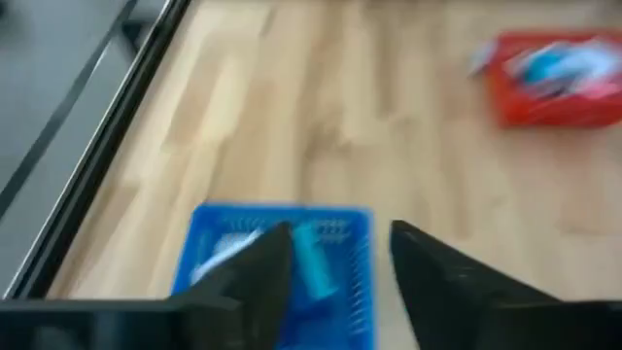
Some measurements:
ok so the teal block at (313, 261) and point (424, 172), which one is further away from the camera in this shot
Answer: Out of the teal block at (313, 261) and point (424, 172), the one further from the camera is point (424, 172).
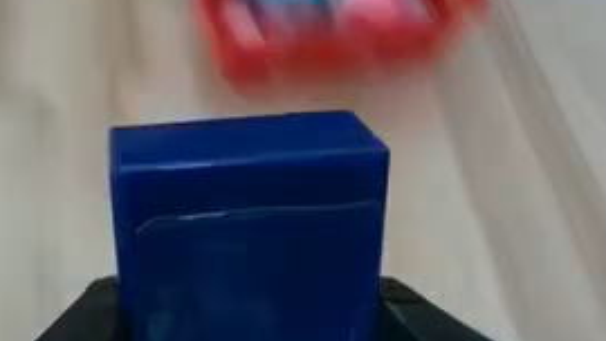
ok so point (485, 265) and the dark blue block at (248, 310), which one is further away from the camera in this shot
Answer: Out of point (485, 265) and the dark blue block at (248, 310), the one further from the camera is point (485, 265).
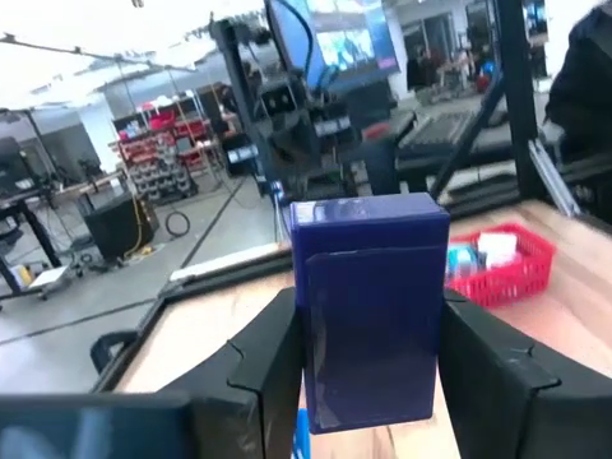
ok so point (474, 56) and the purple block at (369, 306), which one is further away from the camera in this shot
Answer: Out of point (474, 56) and the purple block at (369, 306), the one further from the camera is point (474, 56).
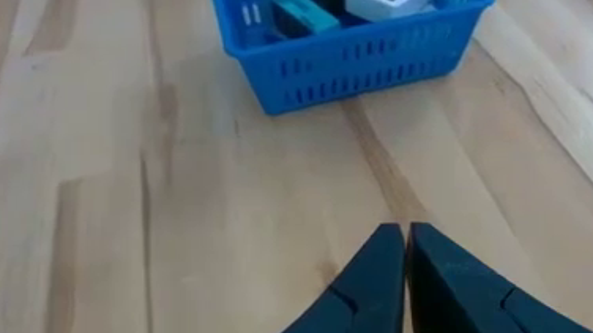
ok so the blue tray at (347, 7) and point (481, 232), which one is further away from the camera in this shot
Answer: Out of the blue tray at (347, 7) and point (481, 232), the one further from the camera is the blue tray at (347, 7).
